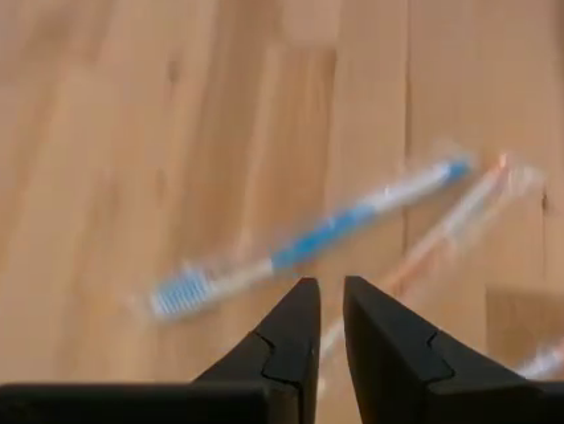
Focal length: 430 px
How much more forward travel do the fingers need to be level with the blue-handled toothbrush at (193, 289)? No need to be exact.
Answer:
Around 0.10 m forward.
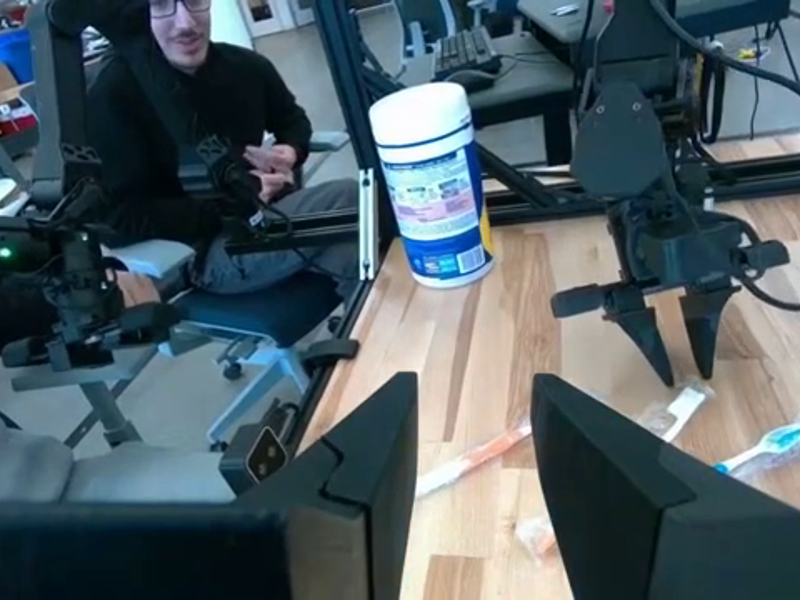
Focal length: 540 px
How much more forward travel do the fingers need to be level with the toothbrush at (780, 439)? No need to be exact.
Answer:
Around 0.23 m forward.
